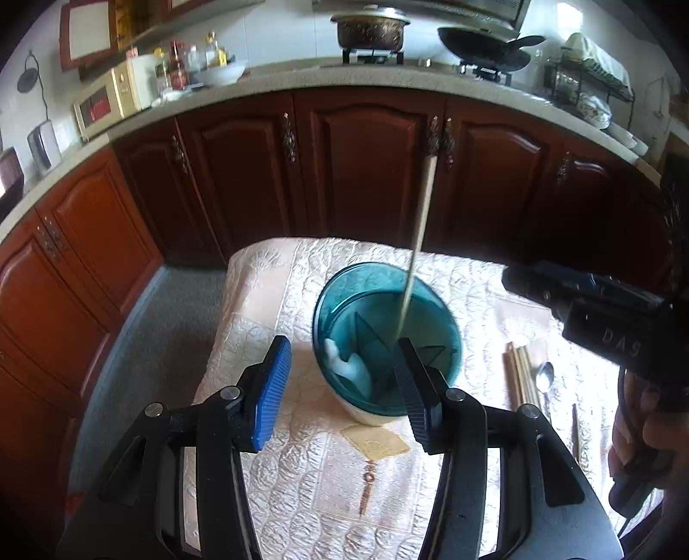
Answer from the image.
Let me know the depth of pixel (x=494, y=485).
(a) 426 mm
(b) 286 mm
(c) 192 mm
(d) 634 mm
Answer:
c
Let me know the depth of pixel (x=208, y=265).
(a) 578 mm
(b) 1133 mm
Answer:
b
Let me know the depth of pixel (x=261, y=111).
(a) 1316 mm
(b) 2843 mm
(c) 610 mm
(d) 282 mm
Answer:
c
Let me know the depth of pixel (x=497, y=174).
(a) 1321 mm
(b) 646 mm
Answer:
b
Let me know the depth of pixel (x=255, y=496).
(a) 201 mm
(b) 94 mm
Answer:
a
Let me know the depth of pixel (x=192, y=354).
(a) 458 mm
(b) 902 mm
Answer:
b
